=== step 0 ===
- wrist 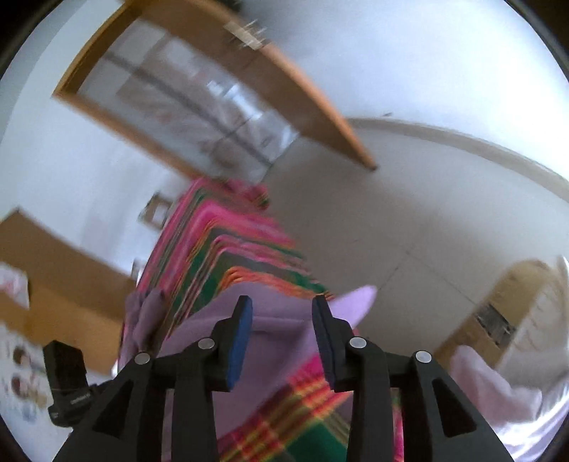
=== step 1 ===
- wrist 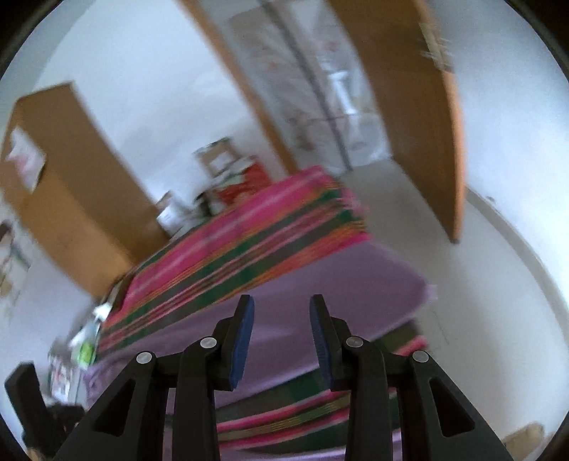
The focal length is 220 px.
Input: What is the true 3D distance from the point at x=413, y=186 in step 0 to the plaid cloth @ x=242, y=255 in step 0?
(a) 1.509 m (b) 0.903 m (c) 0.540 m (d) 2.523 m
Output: b
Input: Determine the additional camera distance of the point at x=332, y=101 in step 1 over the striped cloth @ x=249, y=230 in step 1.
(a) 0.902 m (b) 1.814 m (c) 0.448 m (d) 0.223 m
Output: a
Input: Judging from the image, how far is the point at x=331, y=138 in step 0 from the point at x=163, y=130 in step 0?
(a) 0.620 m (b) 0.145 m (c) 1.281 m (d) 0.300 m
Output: c
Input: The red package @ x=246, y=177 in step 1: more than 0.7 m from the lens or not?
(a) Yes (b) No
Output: a
